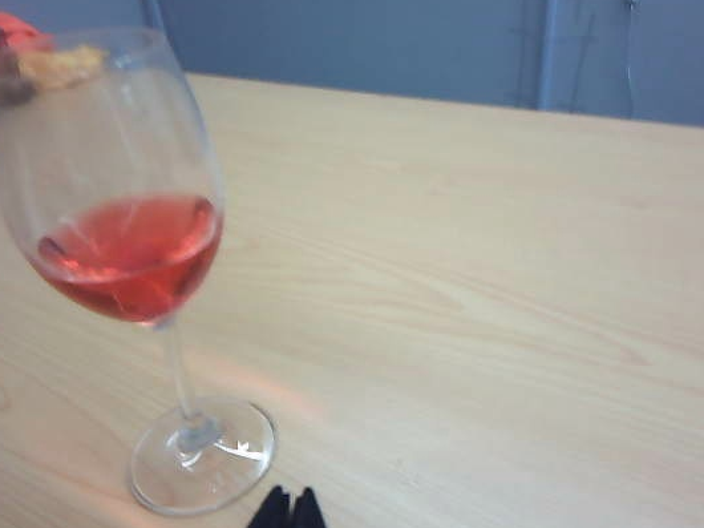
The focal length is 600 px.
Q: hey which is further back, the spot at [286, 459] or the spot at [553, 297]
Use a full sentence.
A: Between the spot at [286, 459] and the spot at [553, 297], the greater distance from the camera belongs to the spot at [553, 297].
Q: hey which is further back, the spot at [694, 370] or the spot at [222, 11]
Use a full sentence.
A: Between the spot at [694, 370] and the spot at [222, 11], the greater distance from the camera belongs to the spot at [222, 11].
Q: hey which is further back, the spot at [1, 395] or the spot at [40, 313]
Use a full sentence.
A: Between the spot at [1, 395] and the spot at [40, 313], the greater distance from the camera belongs to the spot at [40, 313].
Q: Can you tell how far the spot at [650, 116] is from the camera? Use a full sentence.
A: From where the picture was taken, the spot at [650, 116] is about 1752 millimetres away.
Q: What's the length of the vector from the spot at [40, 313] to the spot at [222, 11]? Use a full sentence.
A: Measured point to point, the spot at [40, 313] and the spot at [222, 11] are 2103 millimetres apart.
